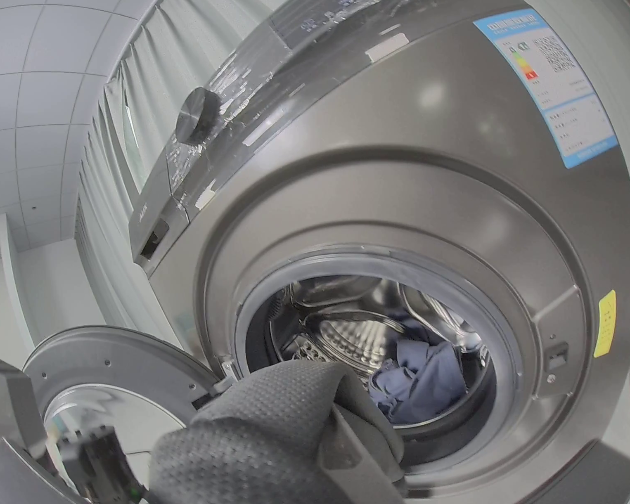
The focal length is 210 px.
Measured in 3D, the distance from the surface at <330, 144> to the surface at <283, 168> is 41mm.
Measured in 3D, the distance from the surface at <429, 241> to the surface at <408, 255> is 17mm.
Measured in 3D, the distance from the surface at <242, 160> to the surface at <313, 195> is 71mm.
